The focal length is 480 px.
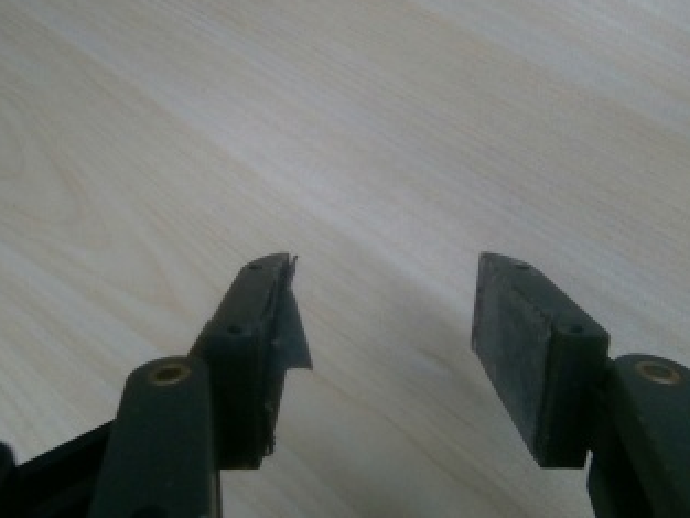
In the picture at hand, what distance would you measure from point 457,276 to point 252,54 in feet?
0.35

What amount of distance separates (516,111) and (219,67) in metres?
0.10

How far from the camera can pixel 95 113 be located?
0.556ft

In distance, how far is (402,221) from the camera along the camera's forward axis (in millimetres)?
147

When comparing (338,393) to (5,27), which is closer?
(338,393)

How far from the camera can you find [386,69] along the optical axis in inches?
6.43

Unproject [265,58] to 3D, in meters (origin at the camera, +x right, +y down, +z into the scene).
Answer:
(-0.028, -0.071, 0.169)

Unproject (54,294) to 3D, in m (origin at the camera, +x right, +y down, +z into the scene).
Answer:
(-0.093, 0.011, 0.151)

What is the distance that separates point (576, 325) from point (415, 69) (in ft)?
0.38

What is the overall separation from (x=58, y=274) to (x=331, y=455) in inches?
4.08

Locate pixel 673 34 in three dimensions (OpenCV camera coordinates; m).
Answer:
(0.108, -0.074, 0.157)

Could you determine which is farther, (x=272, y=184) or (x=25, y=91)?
(x=25, y=91)

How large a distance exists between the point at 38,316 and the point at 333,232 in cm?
9.7

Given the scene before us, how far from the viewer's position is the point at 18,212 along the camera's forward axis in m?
0.16

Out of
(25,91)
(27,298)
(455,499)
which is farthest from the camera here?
(25,91)

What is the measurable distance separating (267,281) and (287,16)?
0.413ft

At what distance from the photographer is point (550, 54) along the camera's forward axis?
0.16m

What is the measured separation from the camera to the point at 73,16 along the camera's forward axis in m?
0.18

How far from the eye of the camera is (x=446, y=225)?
14.5 centimetres

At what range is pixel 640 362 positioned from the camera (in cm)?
7.0

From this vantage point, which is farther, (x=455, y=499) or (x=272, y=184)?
(x=272, y=184)

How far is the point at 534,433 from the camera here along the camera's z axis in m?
0.08

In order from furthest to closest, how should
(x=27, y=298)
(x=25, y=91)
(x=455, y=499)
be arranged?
(x=25, y=91) → (x=27, y=298) → (x=455, y=499)
